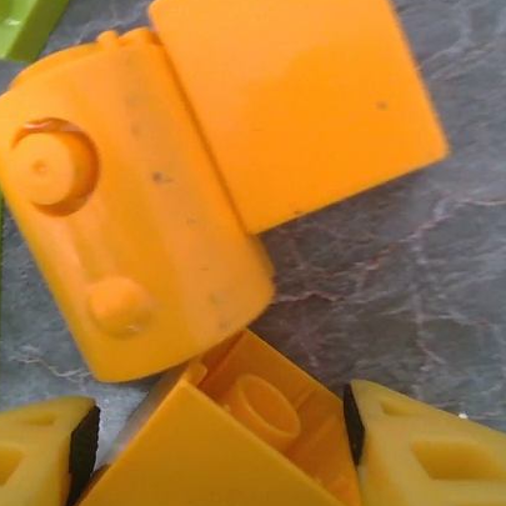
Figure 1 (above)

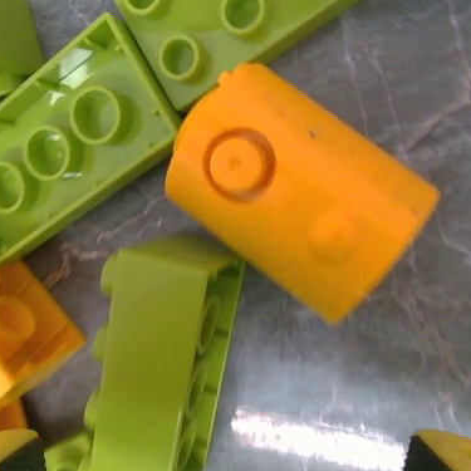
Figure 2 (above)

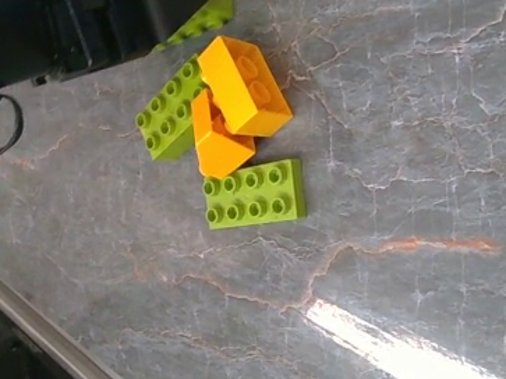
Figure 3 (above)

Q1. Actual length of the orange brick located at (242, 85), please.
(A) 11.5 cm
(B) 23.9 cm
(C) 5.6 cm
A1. (C)

